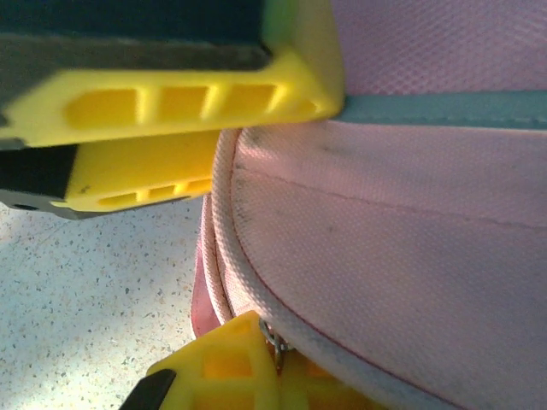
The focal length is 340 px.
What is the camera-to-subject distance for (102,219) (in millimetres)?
258

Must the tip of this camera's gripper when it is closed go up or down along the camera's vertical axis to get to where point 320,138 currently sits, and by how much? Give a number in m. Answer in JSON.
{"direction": "up", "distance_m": 0.050}

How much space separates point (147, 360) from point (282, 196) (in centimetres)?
19.8

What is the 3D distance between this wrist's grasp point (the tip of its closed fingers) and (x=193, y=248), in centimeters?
15.0

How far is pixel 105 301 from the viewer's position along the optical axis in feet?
0.790

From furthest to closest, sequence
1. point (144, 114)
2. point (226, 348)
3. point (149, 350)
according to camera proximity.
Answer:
point (149, 350), point (226, 348), point (144, 114)

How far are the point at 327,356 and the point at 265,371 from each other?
0.039 ft

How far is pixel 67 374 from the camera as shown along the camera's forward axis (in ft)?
0.772

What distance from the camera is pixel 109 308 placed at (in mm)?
238

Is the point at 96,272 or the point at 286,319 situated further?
the point at 96,272

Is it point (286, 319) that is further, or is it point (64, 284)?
point (64, 284)

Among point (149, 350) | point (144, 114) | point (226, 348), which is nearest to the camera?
point (144, 114)

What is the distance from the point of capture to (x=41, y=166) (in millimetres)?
70

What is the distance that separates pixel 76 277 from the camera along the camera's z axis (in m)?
0.252

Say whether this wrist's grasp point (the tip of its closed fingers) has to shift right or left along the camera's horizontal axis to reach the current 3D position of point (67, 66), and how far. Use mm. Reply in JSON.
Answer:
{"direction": "left", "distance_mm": 23}

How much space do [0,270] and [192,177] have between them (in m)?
0.284

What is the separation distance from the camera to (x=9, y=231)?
0.281 metres

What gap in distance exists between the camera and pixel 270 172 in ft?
0.262

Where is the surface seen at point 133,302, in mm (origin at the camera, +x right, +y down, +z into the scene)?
(-99, 67, 234)

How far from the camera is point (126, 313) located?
23.4 cm

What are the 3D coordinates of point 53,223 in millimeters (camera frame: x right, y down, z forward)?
(-180, 12, 270)

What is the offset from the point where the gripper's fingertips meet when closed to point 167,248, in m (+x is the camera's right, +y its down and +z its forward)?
(-0.078, -0.006, 0.144)

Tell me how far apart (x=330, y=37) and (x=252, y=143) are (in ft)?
0.092

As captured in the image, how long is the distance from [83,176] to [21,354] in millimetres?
259

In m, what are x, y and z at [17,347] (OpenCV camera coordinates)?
(-0.196, 0.106, 0.252)

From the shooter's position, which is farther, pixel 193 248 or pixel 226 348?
pixel 193 248

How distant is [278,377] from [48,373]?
25.9cm
